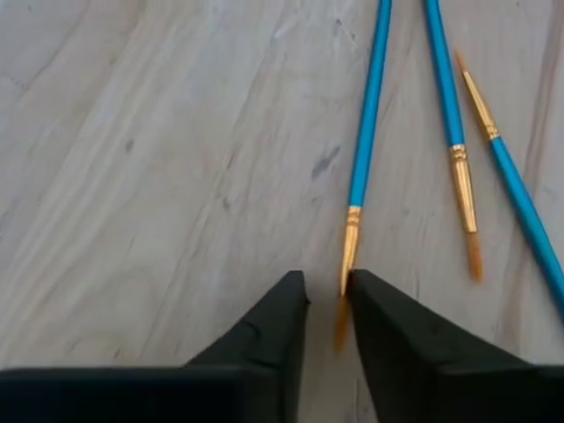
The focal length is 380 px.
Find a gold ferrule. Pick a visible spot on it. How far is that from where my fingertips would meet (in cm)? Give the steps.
Where the fingertips would meet: pixel (324, 282), depth: about 11.0 cm
Gold ferrule: pixel (459, 165), depth: about 11.5 cm
Forward = object depth - fingertip depth = 11.5 - 11.0 = 0.5 cm
Right of the fingertips: about 4.2 cm
Down from the fingertips: about -3.4 cm
Straight-line distance = sqrt(forward^2 + right^2 + down^2) = sqrt(0.5^2 + 4.2^2 + (-3.4)^2) = 5.4 cm
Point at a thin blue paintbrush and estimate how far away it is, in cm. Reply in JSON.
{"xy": [530, 223], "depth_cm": 11.2}
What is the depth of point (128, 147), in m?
0.12
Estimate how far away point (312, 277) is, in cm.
10.9
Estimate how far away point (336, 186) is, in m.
0.12
